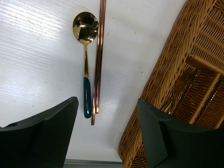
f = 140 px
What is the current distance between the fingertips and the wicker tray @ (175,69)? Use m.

Approximately 0.133 m.

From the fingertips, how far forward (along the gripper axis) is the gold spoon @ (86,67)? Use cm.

Roughly 9.1 cm ahead of the tips.

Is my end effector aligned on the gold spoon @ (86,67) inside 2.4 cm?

nope

